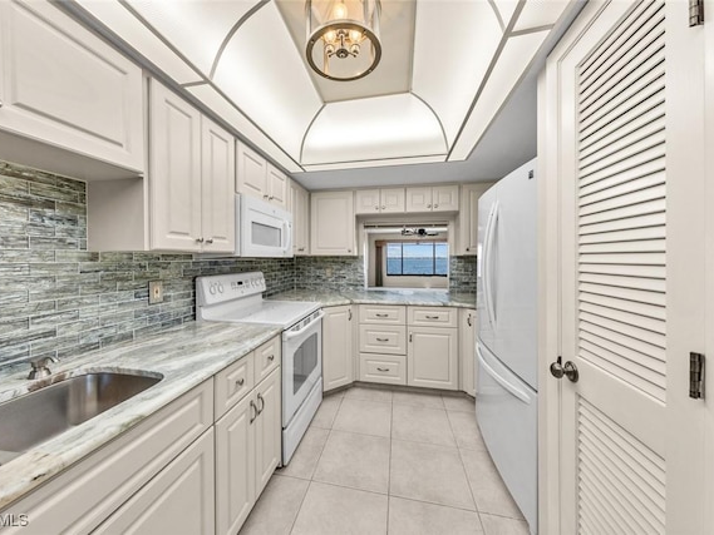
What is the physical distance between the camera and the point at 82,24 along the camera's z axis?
0.92 metres

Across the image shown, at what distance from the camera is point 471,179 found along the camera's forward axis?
2.96 metres

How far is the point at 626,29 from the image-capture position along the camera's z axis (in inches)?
34.4

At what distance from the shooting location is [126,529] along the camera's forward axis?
2.38 ft

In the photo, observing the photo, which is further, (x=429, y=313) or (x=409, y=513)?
(x=429, y=313)

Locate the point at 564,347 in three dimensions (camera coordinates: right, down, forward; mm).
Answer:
(804, 315, 1169)

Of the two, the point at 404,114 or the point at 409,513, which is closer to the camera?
the point at 409,513

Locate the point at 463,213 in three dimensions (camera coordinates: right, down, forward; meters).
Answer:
(1.09, -0.56, 3.04)

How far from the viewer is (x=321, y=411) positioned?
246 centimetres

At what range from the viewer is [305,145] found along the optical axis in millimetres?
2410

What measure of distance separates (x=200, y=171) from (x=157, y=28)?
596mm

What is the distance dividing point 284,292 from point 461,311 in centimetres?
192

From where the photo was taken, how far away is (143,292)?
1.50 m

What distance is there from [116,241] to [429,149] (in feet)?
7.19

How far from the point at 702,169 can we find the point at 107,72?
1761 mm

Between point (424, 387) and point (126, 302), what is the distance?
250 cm

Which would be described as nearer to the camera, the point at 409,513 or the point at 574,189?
the point at 574,189

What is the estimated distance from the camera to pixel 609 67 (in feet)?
3.08

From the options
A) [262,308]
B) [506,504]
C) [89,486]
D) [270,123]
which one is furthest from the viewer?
[262,308]

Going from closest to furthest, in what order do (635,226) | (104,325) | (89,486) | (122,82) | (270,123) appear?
(89,486) < (635,226) < (122,82) < (104,325) < (270,123)

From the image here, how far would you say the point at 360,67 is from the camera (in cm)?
172

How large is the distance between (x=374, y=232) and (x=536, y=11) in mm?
2575

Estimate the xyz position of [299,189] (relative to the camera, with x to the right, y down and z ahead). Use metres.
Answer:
(-0.62, -0.82, 2.97)
